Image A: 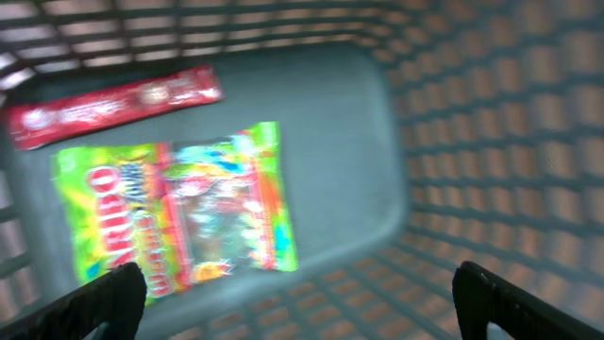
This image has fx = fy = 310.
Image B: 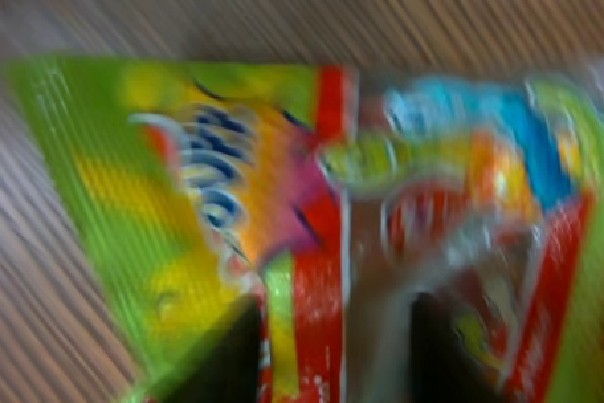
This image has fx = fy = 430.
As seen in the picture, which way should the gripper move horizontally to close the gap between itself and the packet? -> Right.
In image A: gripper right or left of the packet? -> Right.
